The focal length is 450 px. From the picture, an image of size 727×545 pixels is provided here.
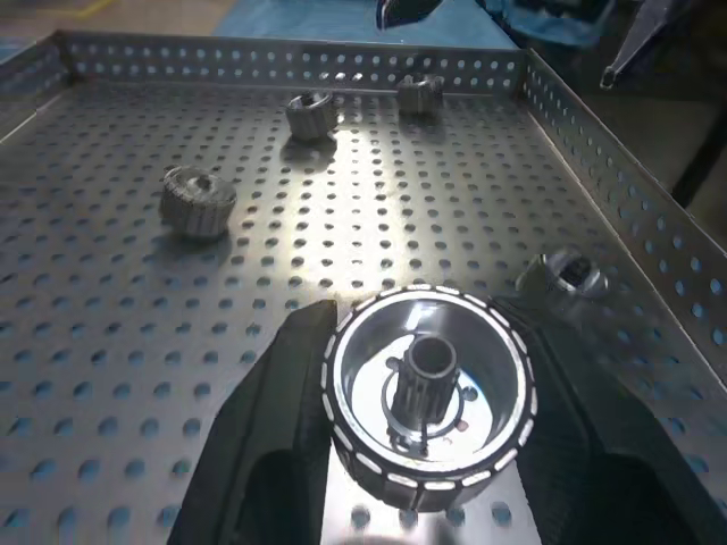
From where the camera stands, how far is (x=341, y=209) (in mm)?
261

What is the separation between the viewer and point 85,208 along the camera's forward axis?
254mm

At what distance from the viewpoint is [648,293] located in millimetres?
214

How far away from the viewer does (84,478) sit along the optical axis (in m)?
0.143

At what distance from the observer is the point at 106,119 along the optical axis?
34.0cm

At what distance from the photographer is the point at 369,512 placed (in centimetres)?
13.8

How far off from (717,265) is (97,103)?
43.2 cm

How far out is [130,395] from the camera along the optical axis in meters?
0.166

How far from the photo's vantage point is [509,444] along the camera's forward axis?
0.070 meters

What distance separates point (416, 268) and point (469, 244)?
35 millimetres

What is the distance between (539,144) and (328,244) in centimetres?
19.0

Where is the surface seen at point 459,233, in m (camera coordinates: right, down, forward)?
(0.054, -0.025, 0.246)

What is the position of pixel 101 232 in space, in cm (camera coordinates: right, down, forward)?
(-14.1, -2.6, 23.8)

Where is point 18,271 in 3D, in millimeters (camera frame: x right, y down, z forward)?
(-168, -4, 214)

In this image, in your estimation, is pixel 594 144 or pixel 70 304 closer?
pixel 70 304

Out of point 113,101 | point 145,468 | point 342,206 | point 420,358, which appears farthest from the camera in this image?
point 113,101

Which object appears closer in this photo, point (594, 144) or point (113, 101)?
point (594, 144)

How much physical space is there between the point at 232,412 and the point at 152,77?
1.330 feet

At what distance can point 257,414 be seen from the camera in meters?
0.066

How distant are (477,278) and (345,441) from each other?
0.159 m

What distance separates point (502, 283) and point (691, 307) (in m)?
0.083

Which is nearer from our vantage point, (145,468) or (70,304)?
(145,468)

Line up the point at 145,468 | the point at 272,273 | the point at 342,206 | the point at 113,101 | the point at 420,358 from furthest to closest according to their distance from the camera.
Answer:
the point at 113,101 > the point at 342,206 > the point at 272,273 > the point at 145,468 > the point at 420,358
